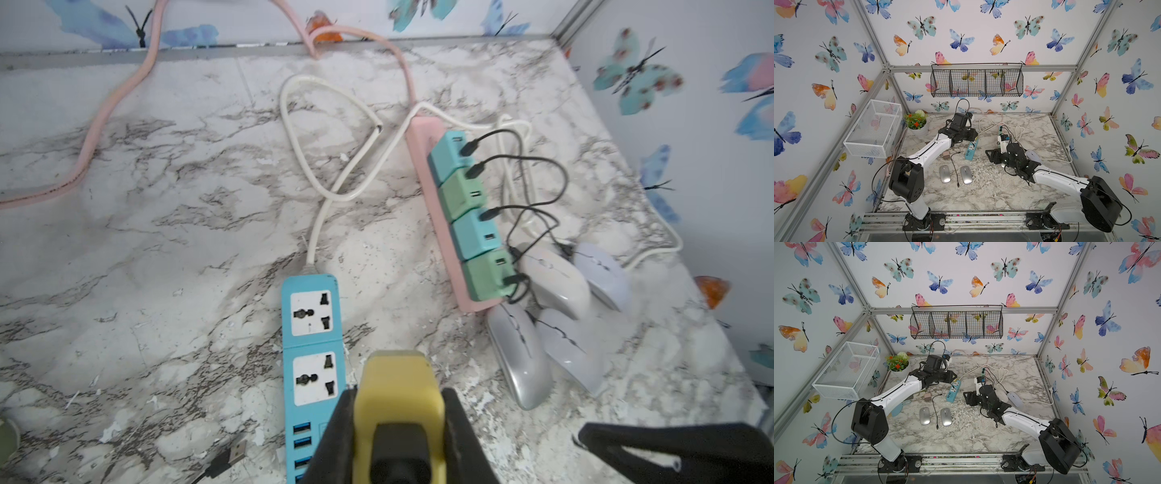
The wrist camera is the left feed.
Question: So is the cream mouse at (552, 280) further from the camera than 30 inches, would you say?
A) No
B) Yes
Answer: A) No

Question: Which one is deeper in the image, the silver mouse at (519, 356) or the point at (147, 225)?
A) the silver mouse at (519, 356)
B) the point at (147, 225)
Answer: A) the silver mouse at (519, 356)

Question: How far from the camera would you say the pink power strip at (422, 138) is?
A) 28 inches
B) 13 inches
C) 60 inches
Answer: B) 13 inches

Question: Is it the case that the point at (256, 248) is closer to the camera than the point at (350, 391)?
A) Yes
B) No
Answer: B) No

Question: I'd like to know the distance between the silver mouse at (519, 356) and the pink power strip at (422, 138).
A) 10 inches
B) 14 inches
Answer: A) 10 inches

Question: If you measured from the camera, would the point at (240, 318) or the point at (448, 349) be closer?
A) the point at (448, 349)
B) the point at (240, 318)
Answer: B) the point at (240, 318)

